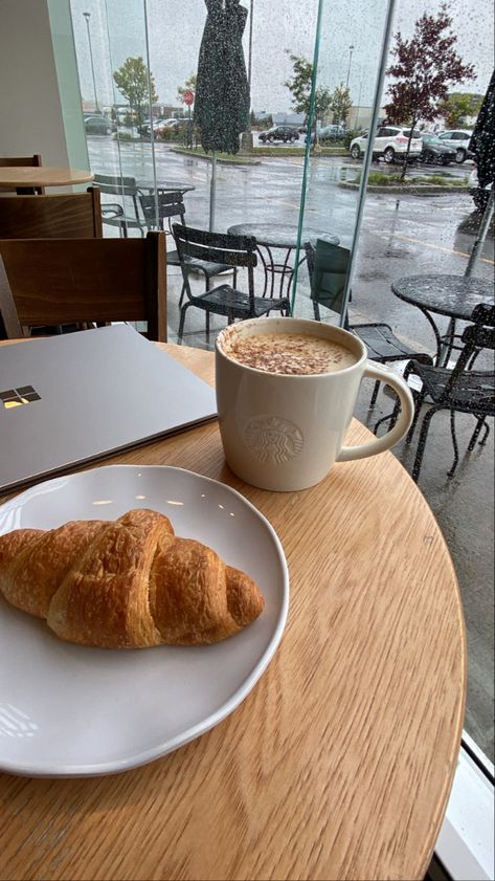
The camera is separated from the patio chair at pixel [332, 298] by 10 feet.
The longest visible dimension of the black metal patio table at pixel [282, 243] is 2 feet.
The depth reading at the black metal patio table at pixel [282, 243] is 10 feet.
